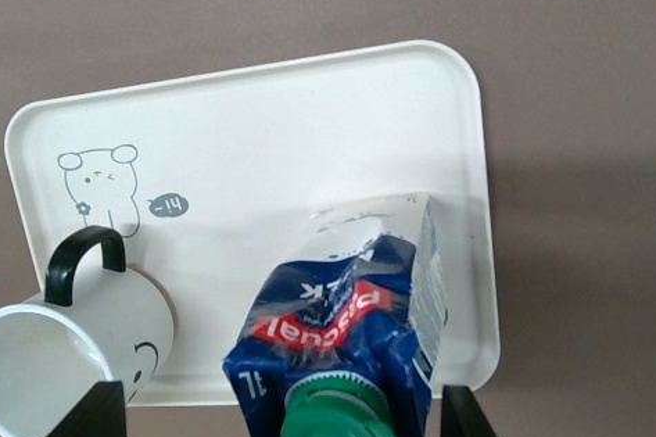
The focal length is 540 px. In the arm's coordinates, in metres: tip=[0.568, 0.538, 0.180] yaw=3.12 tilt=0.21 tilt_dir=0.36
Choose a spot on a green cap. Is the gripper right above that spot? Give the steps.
Green cap: at (341, 430)
Going straight down, the gripper lands at: (288, 398)
Gap right in the image: about 0.019 m
Gap up in the image: about 0.002 m
Image right, in the arm's axes = (cos(yaw), sin(yaw)) = (cos(3.12), sin(3.12)) = (-1.000, 0.022)
Image up, in the arm's axes = (-sin(yaw), cos(yaw)) = (-0.022, -1.000)
Move = gap right * image right + gap up * image up = 0.019 * (-1.000, 0.022) + 0.002 * (-0.022, -1.000) = (-0.019, -0.002) m
New position = tip + move = (0.568, 0.538) + (-0.019, -0.002) = (0.549, 0.536) m
Length of the move = sqrt((-0.019)^2 + (-0.002)^2) = 0.019 m
Lined up (within 0.02 m)? 0.019 < 0.02, so yes
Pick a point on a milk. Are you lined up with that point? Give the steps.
Milk: at (341, 328)
Going straight down, the gripper lands at: (288, 398)
Gap right in the image: about 0.016 m
Gap up in the image: about 0.020 m
Image right, in the arm's axes = (cos(yaw), sin(yaw)) = (cos(3.12), sin(3.12)) = (-1.000, 0.022)
Image up, in the arm's axes = (-sin(yaw), cos(yaw)) = (-0.022, -1.000)
Move = gap right * image right + gap up * image up = 0.016 * (-1.000, 0.022) + 0.020 * (-0.022, -1.000) = (-0.016, -0.020) m
New position = tip + move = (0.568, 0.538) + (-0.016, -0.020) = (0.552, 0.518) m
Length of the move = sqrt((-0.016)^2 + (-0.020)^2) = 0.026 m
Lined up (within 0.02 m)? 0.026 >= 0.02, so no
